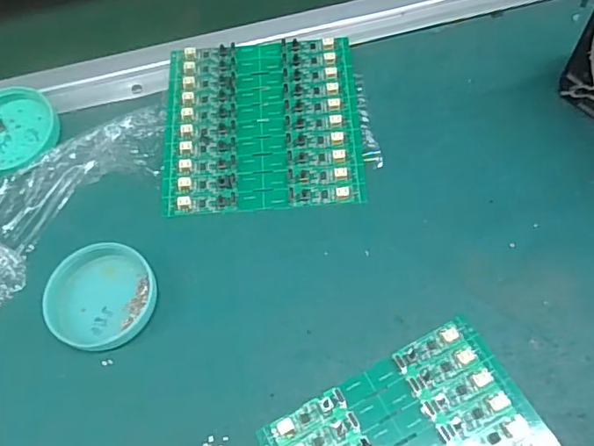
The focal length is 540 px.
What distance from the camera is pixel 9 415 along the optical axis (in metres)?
0.306

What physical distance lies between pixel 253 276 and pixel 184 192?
0.248 feet

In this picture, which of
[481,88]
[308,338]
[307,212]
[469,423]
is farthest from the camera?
[481,88]

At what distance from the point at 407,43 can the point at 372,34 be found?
2.8 centimetres

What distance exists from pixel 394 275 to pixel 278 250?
0.074 metres

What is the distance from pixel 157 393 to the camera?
307 mm

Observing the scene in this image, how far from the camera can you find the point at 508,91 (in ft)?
1.267

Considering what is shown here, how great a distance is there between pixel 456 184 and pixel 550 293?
0.089 m

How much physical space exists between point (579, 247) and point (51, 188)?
34.4 cm

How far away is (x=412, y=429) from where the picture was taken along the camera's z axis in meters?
0.288

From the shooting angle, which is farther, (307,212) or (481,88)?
(481,88)

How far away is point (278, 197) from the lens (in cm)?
35.9

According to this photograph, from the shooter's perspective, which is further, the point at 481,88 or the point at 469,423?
the point at 481,88

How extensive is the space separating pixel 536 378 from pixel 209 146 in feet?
0.822

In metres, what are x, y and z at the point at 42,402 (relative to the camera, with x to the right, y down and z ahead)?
(-0.144, 0.102, 0.309)

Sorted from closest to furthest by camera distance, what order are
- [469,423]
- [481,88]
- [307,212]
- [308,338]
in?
[469,423] → [308,338] → [307,212] → [481,88]

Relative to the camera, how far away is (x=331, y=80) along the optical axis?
39.3 cm

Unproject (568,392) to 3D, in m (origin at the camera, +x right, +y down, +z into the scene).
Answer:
(0.147, 0.091, 0.293)

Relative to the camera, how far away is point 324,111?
0.382 metres

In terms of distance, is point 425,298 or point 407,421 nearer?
point 407,421

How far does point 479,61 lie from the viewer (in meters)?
0.403

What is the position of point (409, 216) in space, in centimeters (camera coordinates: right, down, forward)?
(7.2, -0.4, 34.8)

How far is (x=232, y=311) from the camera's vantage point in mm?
327
